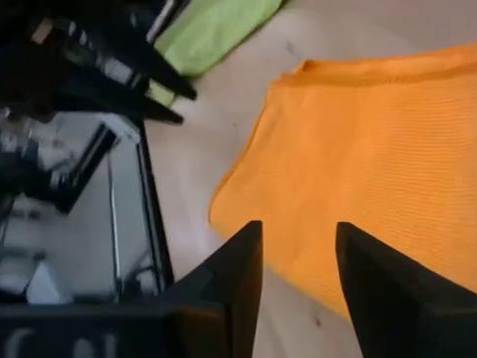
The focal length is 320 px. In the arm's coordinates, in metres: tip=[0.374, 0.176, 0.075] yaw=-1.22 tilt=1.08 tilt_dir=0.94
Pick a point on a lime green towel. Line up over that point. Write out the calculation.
Lime green towel: at (214, 24)
Where the gripper would land: (414, 269)
Error right in the picture ≈ -0.192 m
Error up in the picture ≈ 0.337 m
Picture right, in the arm's axes = (cos(yaw), sin(yaw)) = (cos(-1.22), sin(-1.22)) = (0.344, -0.939)
Picture up, in the arm's axes = (-sin(yaw), cos(yaw)) = (0.939, 0.344)
Move = error right * picture right + error up * picture up = -0.192 * (0.344, -0.939) + 0.337 * (0.939, 0.344) = (0.250, 0.296) m
Target = tip + move = (0.374, 0.176) + (0.250, 0.296) = (0.624, 0.472) m
Distance to move = sqrt(0.250^2 + 0.296^2) = 0.387 m
Already lined up (within 0.02 m)? 0.387 >= 0.02, so no
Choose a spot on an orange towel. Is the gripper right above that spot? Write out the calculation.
Orange towel: at (410, 145)
Where the gripper would land: (414, 269)
Error right in the picture ≈ 0.011 m
Error up in the picture ≈ 0.066 m
Picture right, in the arm's axes = (cos(yaw), sin(yaw)) = (cos(-1.22), sin(-1.22)) = (0.344, -0.939)
Picture up, in the arm's axes = (-sin(yaw), cos(yaw)) = (0.939, 0.344)
Move = error right * picture right + error up * picture up = 0.011 * (0.344, -0.939) + 0.066 * (0.939, 0.344) = (0.066, 0.012) m
Target = tip + move = (0.374, 0.176) + (0.066, 0.012) = (0.440, 0.188) m
Distance to move = sqrt(0.066^2 + 0.012^2) = 0.067 m
Lined up (within 0.02 m)? 0.067 >= 0.02, so no
